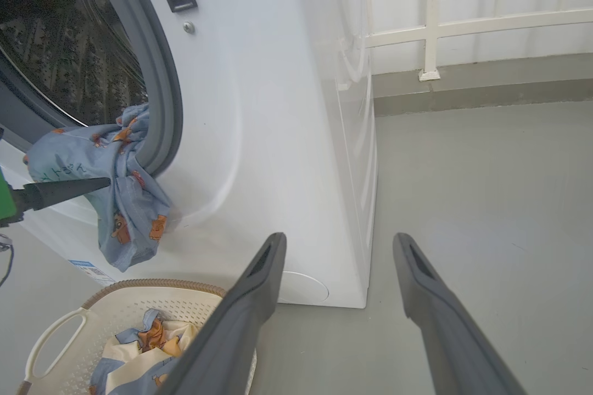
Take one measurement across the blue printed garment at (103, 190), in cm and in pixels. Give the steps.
True span: about 17.8 cm
Opposite edges: (84, 127), (127, 267)
Span in the image = sqrt((127 - 84)^2 + (267 - 127)^2) = 146 px
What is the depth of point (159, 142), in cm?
27.3
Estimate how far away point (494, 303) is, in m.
0.410
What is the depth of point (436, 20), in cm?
79.0
